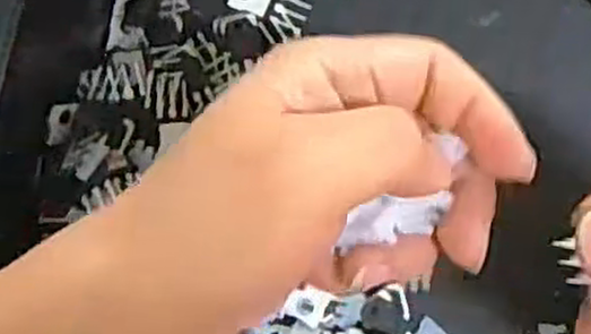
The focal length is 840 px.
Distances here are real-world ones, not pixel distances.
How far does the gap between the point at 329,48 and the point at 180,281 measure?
0.257 ft

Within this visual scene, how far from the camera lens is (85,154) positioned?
329 millimetres

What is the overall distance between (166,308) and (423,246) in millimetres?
80

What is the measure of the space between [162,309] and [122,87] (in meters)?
0.142

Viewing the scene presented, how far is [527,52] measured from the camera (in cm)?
34.4

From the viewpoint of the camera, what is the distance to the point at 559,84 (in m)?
0.339

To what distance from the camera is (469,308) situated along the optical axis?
341 mm

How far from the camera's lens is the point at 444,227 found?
0.825 feet

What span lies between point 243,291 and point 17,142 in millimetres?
137

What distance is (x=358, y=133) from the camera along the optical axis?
216 millimetres

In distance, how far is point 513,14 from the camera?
0.347 meters

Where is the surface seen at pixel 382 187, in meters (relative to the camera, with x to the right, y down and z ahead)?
(0.023, 0.005, 0.220)

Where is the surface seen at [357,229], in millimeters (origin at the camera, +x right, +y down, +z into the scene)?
(19, 19, 255)

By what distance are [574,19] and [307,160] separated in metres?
0.180

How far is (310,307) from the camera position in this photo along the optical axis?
326 millimetres

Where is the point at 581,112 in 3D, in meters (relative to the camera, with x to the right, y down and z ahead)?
(0.115, -0.022, 0.335)

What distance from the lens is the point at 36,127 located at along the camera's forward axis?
32.7 cm
